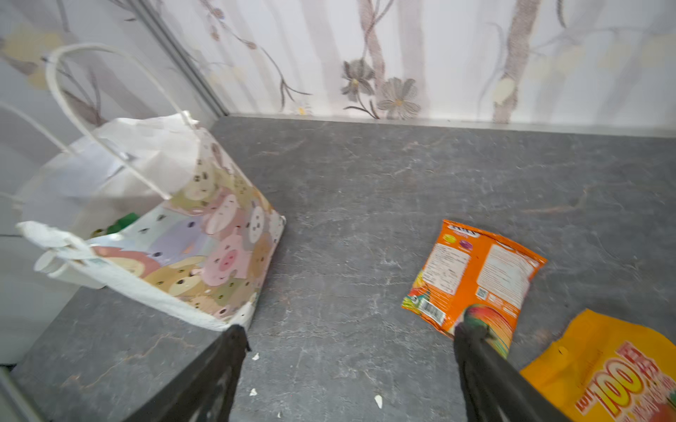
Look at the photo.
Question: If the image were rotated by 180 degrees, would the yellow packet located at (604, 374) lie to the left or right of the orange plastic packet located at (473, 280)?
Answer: left

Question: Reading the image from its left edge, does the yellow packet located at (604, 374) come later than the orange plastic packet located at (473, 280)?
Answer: yes

